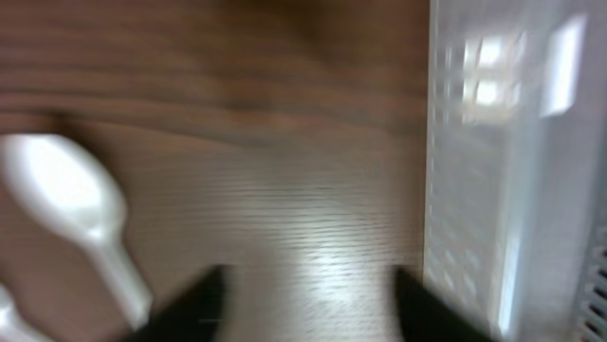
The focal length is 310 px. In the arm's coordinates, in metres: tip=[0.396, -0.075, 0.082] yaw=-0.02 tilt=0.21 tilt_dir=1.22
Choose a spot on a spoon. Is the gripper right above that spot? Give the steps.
Spoon: at (62, 185)
Spot straight below the gripper: (294, 189)
Error right in the picture ≈ -0.127 m
Error up in the picture ≈ 0.004 m
Picture right, in the arm's axes = (cos(yaw), sin(yaw)) = (cos(-0.02), sin(-0.02)) = (1.000, -0.020)
Picture up, in the arm's axes = (-sin(yaw), cos(yaw)) = (0.020, 1.000)
Move = error right · picture right + error up · picture up = -0.127 · (1.000, -0.020) + 0.004 · (0.020, 1.000) = (-0.127, 0.007) m
Target = tip + move = (0.396, -0.075) + (-0.127, 0.007) = (0.269, -0.068) m
Distance to move = √((-0.127)² + 0.007²) = 0.127 m
Lined up (within 0.02 m)? 0.127 ≥ 0.02, so no
